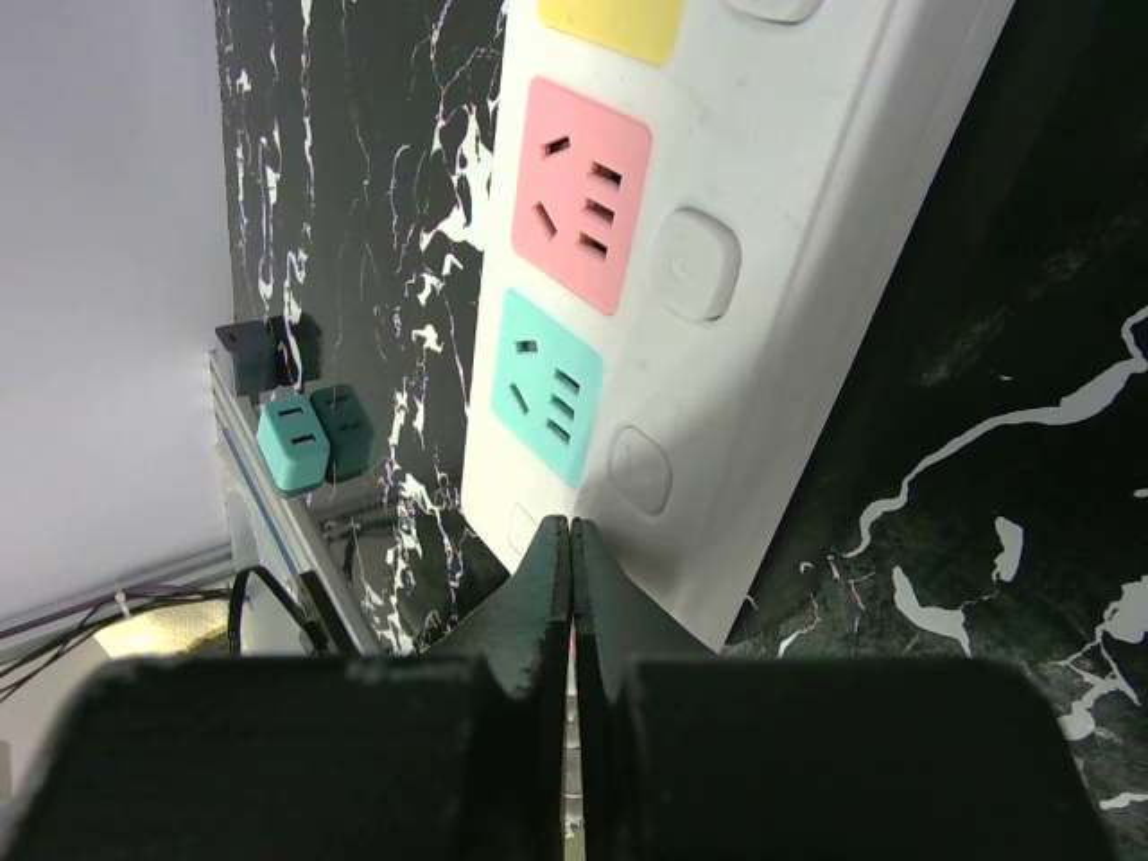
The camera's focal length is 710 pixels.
Which has the lower depth value, the teal outlet at pixel column 547, row 375 or the socket at pixel column 583, row 165?
Answer:
socket
how long the teal-green plug at pixel column 293, row 440 in real life
Report lengths in centimeters. Leave out the unit.
Answer:
5.3
need distance the teal-green plug at pixel column 293, row 440 to the teal outlet at pixel column 547, row 375
Report lengths in centimeters. Leave out the unit.
Answer:
26.5
